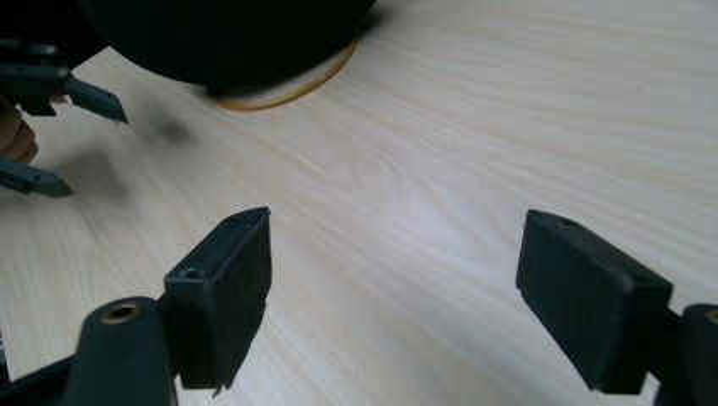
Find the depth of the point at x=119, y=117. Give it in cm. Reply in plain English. From the viewpoint of this photo, the point at x=119, y=117 is 27.3 cm away.
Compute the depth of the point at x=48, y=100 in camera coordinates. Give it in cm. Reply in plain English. The z-distance from the camera to the point at x=48, y=100 is 28.3 cm.
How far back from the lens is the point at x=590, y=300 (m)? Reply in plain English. The depth of the point at x=590, y=300 is 0.072 m.
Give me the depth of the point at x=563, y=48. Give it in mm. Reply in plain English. Looking through the camera, the point at x=563, y=48 is about 265 mm away.
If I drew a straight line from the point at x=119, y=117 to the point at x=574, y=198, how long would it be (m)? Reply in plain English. The actual distance between the point at x=119, y=117 and the point at x=574, y=198 is close to 0.311 m.
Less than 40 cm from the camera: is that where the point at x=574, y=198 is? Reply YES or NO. YES.
